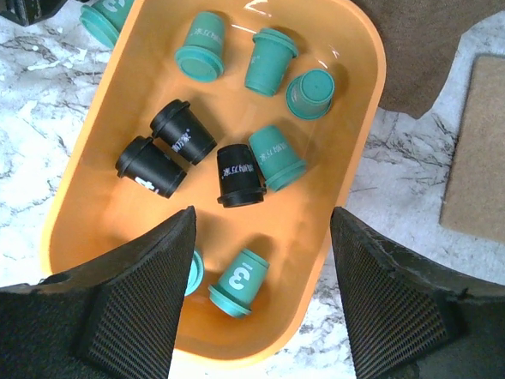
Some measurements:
In the left-right direction, the teal capsule at (239,282) is displaced from the claw by 0.015 metres to the left.
Along where the gripper points, the separation between its tips and the orange storage basket at (352,124) is 0.091 metres.
Along where the gripper points, the separation between its tips and the teal capsule at (239,282) is 0.012 metres.
